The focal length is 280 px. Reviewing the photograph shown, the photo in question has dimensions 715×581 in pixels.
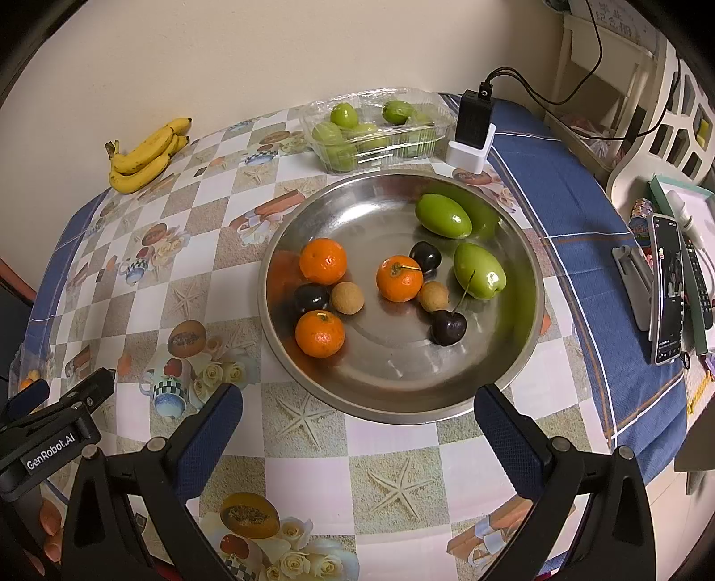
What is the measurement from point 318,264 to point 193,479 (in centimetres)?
18.1

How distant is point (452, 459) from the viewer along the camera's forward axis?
16.9cm

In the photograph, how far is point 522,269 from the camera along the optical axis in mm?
206

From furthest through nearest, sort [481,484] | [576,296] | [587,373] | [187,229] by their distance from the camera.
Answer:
[187,229], [576,296], [587,373], [481,484]

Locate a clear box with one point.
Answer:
[376, 129]

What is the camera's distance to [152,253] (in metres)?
0.296

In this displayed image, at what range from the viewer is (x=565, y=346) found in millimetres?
193

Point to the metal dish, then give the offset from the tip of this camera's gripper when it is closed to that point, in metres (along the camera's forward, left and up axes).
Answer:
(514, 357), offset (0.041, -0.112, 0.001)

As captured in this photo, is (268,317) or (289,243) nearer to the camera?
(268,317)

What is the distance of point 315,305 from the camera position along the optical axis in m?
0.218

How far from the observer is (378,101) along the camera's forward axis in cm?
32.3

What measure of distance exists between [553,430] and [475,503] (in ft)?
0.283

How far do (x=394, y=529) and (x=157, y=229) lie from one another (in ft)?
1.499

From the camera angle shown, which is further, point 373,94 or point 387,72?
point 387,72

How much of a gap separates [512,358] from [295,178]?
1.023 ft

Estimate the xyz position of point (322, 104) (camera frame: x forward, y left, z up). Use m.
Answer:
(0.313, 0.048, 0.291)

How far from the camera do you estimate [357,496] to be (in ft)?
0.538

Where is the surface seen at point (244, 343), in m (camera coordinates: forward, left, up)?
(0.229, 0.099, -0.032)

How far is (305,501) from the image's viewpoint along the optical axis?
16.5 centimetres
